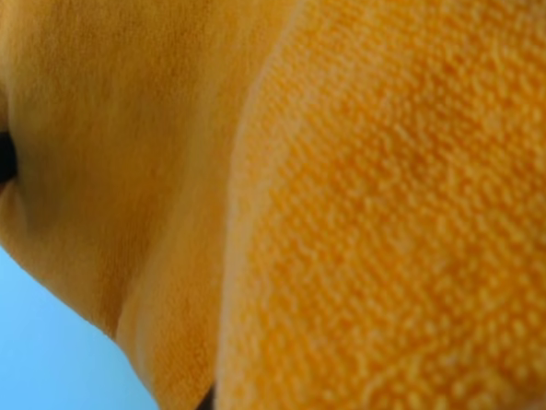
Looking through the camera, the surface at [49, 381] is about 12.1 in away.
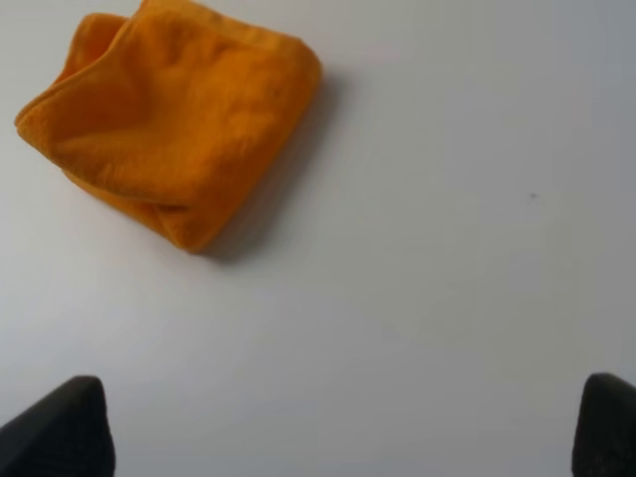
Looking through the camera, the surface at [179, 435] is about 16.0 in away.
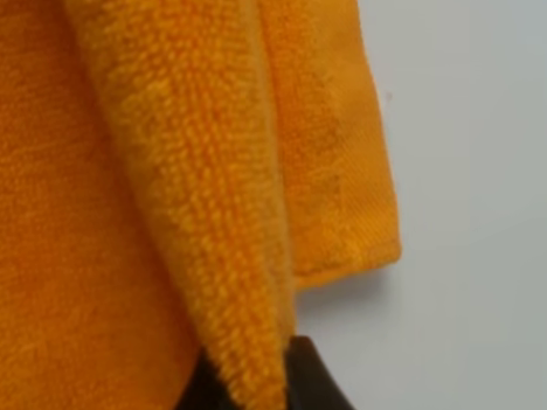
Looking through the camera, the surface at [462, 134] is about 8.9 in away.
